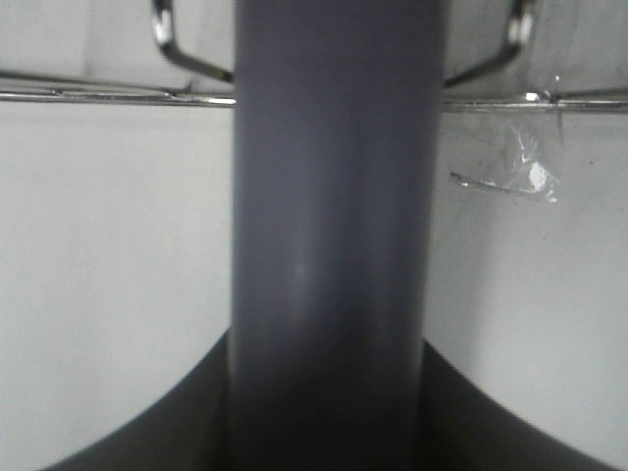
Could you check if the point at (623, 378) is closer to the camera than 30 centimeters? Yep
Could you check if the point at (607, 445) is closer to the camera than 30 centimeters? Yep
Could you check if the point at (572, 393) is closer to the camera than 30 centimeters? Yep
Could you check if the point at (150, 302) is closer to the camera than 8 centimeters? Nope
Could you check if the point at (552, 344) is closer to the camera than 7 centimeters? Nope
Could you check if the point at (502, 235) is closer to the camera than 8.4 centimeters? Nope
